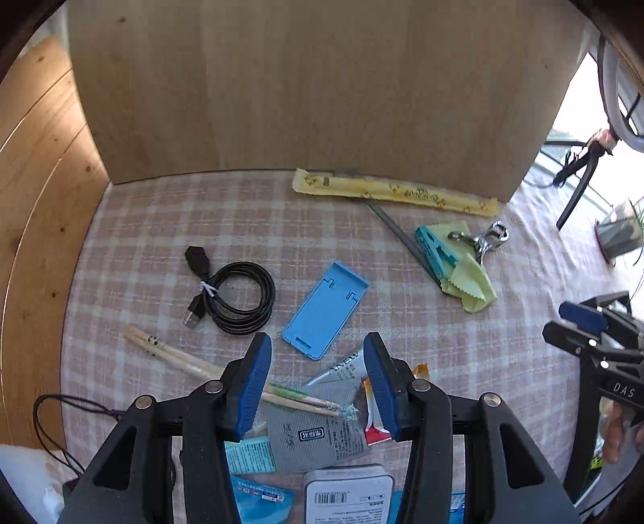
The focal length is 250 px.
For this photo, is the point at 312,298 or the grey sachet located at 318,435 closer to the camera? The grey sachet located at 318,435
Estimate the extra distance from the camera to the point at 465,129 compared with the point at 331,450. 3.2 cm
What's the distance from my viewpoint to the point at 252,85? 16.0 cm
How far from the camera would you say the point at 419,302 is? 21.3 cm
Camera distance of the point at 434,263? 21.1 cm
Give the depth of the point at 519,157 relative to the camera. 20.0 cm
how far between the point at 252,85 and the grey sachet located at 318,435 28.7 cm
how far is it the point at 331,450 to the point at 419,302 14.8 cm
